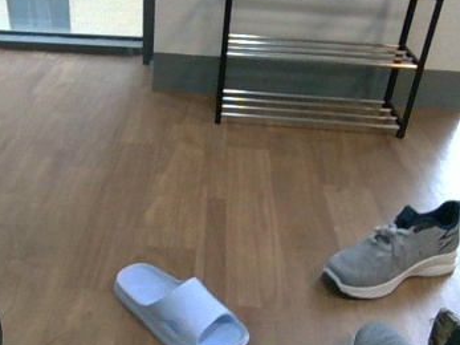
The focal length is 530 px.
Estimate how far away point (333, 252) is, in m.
0.94
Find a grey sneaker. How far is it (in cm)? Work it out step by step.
Location: (416, 246)
Edges: (327, 274), (459, 228)
Size in pixels = sqrt((459 - 327)^2 + (274 - 228)^2) = 140 px
Real size: about 22.7 cm
Depth = focal length * real size / size in pixels = 530 * 22.7 / 140 = 85.9 cm
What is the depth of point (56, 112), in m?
1.48
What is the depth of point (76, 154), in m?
1.25
